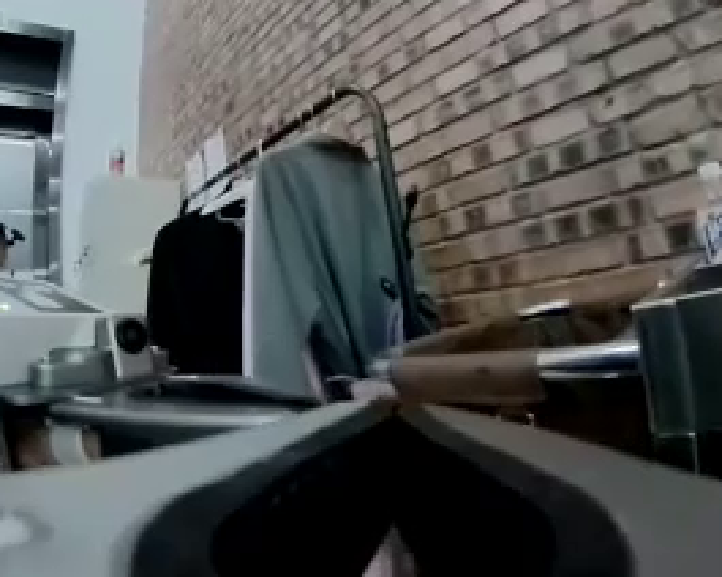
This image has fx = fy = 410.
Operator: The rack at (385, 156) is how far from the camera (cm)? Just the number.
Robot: 67.2
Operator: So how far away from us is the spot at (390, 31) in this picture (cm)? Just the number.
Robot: 89.6
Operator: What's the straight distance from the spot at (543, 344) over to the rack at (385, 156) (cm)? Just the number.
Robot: 42.8
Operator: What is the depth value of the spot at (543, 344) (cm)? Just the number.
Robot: 68.6
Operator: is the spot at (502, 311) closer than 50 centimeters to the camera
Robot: no
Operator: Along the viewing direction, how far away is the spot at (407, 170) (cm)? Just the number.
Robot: 91.7
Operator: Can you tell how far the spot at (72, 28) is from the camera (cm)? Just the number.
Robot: 231.7
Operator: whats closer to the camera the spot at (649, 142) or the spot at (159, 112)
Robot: spot at (649, 142)
